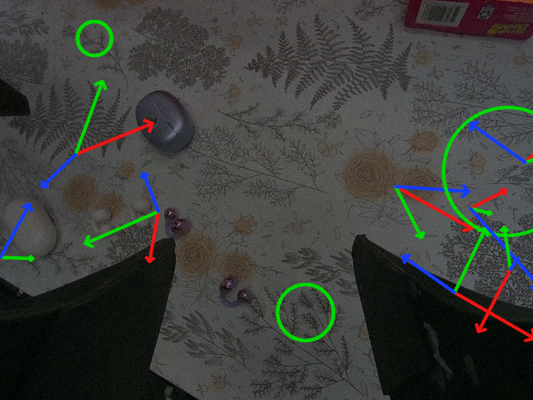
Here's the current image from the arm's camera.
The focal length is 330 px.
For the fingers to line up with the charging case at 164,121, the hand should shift 9.4 centimetres left.
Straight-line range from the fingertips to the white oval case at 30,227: 28.5 centimetres.
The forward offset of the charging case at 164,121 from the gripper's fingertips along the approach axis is 17.1 centimetres.
